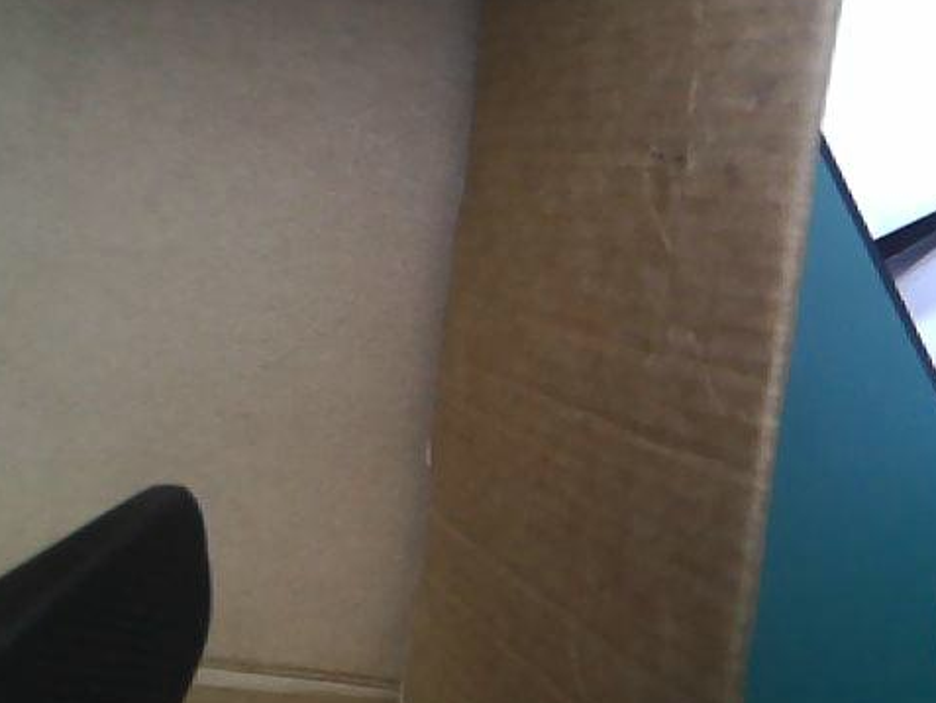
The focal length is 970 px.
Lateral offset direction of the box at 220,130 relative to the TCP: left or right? Left
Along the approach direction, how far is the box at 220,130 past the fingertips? About 5.0 in
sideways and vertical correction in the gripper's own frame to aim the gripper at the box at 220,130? 3.3 in left, then 1.2 in up
